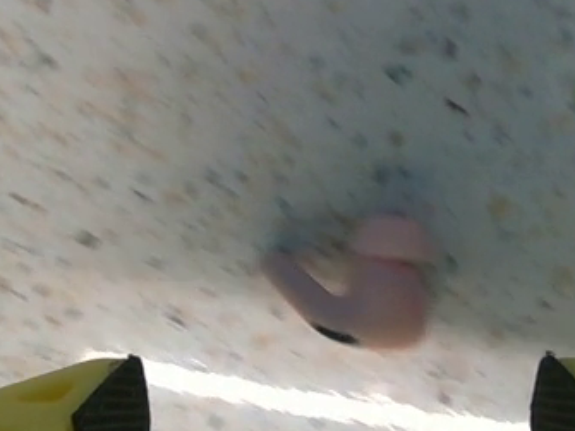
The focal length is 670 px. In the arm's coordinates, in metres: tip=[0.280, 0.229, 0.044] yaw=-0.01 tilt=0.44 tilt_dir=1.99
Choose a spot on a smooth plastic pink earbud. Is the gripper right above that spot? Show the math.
Smooth plastic pink earbud: at (381, 308)
Spot straight below the gripper: (369, 321)
Offset right in the picture ≈ 0.003 m
Offset up in the picture ≈ 0.003 m
Picture right, in the arm's axes = (cos(yaw), sin(yaw)) = (cos(-0.01), sin(-0.01)) = (1.000, -0.010)
Picture up, in the arm's axes = (-sin(yaw), cos(yaw)) = (0.010, 1.000)
Move = offset right × picture right + offset up × picture up = 0.003 × (1.000, -0.010) + 0.003 × (0.010, 1.000) = (0.003, 0.003) m
New position = tip + move = (0.280, 0.229) + (0.003, 0.003) = (0.283, 0.232) m
Length of the move = √(0.003² + 0.003²) = 0.004 m
Lined up (within 0.02 m)? 0.004 < 0.02, so yes
